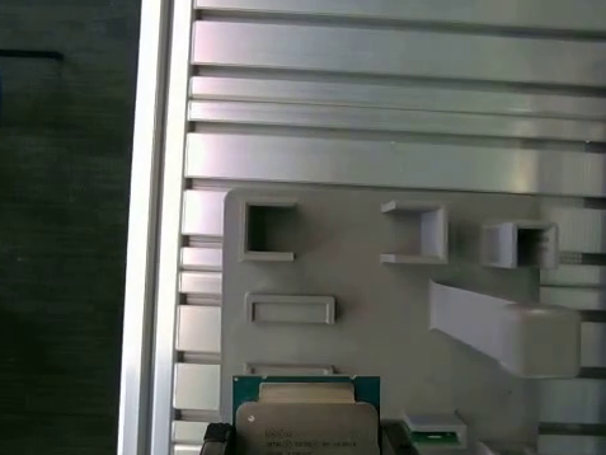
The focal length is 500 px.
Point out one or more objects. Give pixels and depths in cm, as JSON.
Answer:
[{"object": "grey tray", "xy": [314, 261], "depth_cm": 34.2}]

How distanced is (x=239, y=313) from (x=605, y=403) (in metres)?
0.26

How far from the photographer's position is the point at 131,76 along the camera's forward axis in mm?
1178

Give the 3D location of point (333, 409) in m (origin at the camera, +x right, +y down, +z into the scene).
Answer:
(0.009, 0.052, 0.143)

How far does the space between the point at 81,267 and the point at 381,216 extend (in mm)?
1003

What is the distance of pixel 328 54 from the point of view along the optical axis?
35.2 centimetres

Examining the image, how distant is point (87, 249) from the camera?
1.16 metres

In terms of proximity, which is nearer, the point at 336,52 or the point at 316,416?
the point at 316,416

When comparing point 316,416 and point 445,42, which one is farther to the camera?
point 445,42

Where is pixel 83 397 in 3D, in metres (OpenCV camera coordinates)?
(-0.513, 0.396, 1.149)

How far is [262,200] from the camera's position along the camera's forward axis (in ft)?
1.00

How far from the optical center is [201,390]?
0.34 m

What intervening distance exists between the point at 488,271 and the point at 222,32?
0.813 ft

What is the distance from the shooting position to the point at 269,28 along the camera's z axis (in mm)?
351

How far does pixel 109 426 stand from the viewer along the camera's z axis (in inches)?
45.17

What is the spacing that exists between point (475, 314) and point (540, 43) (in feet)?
0.69

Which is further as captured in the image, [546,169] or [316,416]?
[546,169]

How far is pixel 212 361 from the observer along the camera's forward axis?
34.5cm
